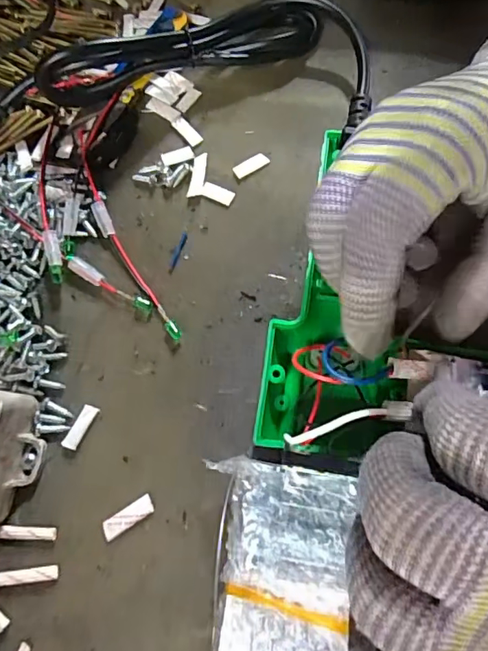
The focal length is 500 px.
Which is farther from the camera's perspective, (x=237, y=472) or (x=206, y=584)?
(x=206, y=584)

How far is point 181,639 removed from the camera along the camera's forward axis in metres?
0.225

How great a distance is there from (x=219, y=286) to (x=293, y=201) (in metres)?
0.058

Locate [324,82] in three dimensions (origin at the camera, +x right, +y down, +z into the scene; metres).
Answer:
(0.046, -0.138, 0.258)

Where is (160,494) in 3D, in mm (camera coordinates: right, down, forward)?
(-35, 69, 234)

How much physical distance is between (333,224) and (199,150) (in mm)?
123

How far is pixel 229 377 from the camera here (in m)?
0.240

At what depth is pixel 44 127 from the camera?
0.269 m

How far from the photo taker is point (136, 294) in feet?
0.826

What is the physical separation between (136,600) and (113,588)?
0.011m

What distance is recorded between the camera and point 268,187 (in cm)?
25.3

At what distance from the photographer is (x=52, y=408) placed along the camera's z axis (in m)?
0.245

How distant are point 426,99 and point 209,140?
13.7 cm

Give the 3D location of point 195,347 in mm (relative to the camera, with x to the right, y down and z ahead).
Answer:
(-23, 7, 244)

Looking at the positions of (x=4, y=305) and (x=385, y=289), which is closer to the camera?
(x=385, y=289)

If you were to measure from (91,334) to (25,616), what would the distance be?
115mm

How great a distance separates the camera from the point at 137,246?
25.8 centimetres

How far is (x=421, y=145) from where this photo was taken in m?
0.150

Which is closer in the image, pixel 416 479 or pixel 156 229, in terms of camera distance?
pixel 416 479

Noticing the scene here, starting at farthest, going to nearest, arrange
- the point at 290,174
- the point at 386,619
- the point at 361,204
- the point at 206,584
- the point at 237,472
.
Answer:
the point at 290,174
the point at 206,584
the point at 237,472
the point at 361,204
the point at 386,619

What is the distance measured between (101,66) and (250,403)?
0.186 meters

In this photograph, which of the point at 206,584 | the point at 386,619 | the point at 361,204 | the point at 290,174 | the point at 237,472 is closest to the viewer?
the point at 386,619

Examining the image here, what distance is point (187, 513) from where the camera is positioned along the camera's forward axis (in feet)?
0.759
